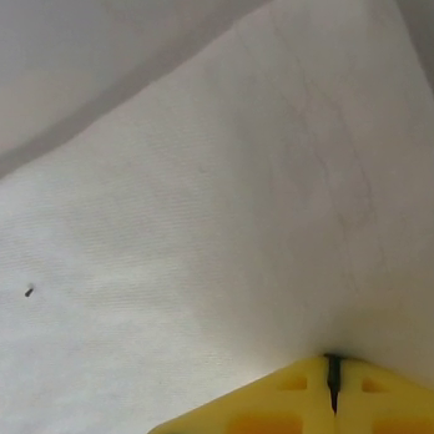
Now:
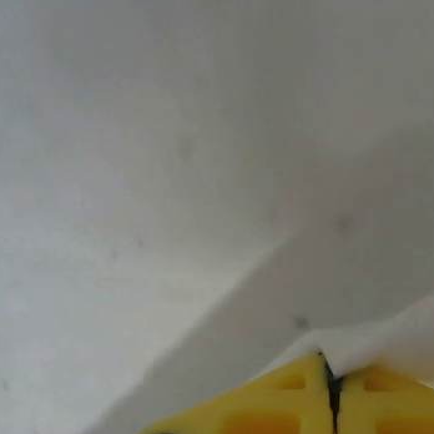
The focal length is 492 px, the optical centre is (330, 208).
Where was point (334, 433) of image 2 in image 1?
on the gripper
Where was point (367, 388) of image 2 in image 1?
on the gripper
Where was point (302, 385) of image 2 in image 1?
on the gripper
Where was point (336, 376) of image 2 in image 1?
on the gripper
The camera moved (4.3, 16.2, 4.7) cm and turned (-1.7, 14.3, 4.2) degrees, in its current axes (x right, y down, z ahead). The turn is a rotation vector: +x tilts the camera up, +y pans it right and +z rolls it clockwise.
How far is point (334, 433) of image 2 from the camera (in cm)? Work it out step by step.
Same point in image 1: it moves with the camera, so can't triangulate
Estimated depth: about 6.4 cm
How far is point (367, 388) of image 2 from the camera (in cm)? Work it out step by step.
Same point in image 1: it moves with the camera, so can't triangulate
Estimated depth: about 8.0 cm
